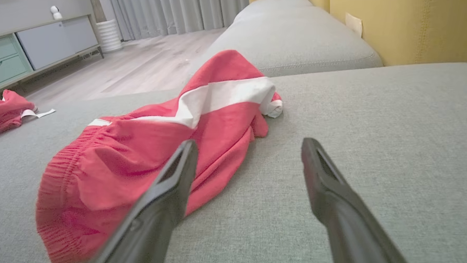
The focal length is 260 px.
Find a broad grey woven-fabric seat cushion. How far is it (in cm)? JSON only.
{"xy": [448, 138], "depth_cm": 25.6}
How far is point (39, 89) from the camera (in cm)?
222.0
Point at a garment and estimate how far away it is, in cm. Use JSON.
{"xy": [100, 174], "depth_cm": 17.2}
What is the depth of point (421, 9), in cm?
54.4
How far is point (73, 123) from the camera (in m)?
0.42
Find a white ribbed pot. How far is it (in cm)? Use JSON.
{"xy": [107, 28], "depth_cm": 318.6}
